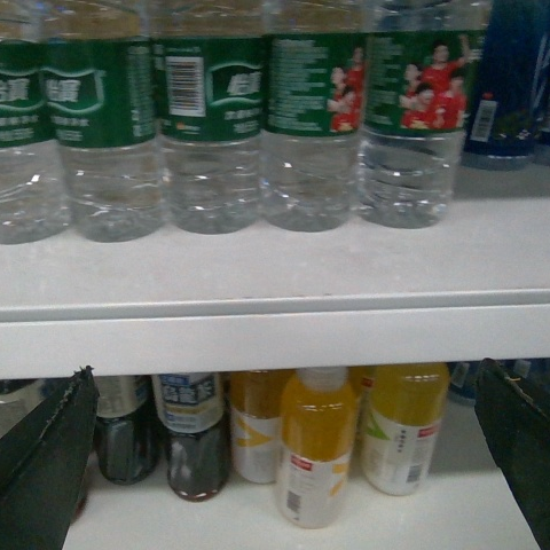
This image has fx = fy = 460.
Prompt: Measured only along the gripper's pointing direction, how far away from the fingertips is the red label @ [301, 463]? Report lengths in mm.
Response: 185 millimetres.

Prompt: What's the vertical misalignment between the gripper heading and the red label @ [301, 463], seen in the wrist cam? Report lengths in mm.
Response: Down by 258 millimetres.

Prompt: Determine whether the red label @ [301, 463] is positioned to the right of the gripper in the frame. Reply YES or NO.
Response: YES.

